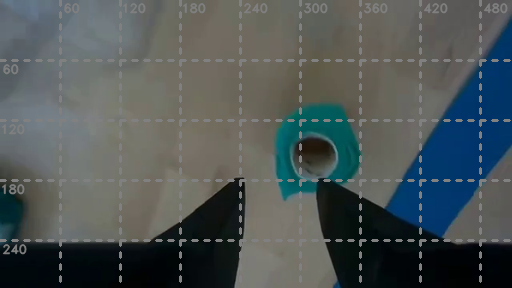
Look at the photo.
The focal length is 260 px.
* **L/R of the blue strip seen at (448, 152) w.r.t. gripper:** right
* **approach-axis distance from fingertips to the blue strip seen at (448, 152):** 7.3cm
